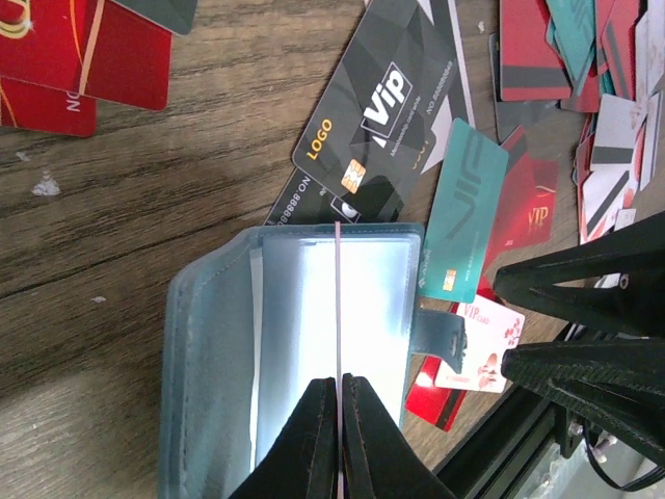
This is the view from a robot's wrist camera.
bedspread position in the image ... No bedspread visible.
range to the spot at pixel x=595, y=482 ... 0.455 m.
brown wooden table (x, y) ... x=124, y=198
farther of the spot at pixel x=396, y=197 and the spot at pixel x=449, y=477 ... The spot at pixel x=449, y=477.
